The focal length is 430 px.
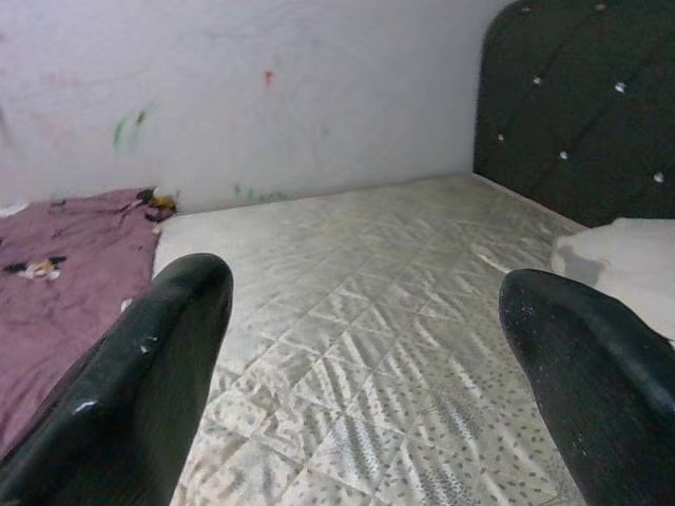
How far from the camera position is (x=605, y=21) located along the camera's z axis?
99.1cm

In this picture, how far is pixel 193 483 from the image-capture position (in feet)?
1.77

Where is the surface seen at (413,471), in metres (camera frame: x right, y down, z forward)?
(0.091, 0.277, 0.540)

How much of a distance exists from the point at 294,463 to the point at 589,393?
1.833ft

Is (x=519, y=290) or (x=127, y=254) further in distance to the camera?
(x=127, y=254)

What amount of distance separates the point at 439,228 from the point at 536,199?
1.116ft

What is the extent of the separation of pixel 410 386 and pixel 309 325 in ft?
0.78

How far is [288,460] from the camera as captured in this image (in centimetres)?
56.4

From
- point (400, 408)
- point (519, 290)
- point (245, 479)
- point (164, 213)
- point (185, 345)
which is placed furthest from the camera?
point (164, 213)

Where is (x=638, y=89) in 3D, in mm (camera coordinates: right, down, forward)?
(645, -356, 930)

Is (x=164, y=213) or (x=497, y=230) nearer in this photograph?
(x=497, y=230)

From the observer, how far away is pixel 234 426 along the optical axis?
2.023ft

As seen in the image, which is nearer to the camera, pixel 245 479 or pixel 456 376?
pixel 245 479

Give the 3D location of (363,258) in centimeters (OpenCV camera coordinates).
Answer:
(5.2, 1.5, 104.2)

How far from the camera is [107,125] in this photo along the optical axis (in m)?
1.21

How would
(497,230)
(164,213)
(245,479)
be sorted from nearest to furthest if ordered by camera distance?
1. (245,479)
2. (497,230)
3. (164,213)

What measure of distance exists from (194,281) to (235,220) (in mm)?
1243

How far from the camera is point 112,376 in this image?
60 millimetres

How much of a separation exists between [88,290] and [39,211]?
1.499 feet

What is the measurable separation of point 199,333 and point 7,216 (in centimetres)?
141.2

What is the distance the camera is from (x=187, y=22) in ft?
3.81

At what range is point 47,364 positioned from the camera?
0.72 metres

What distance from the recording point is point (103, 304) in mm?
869
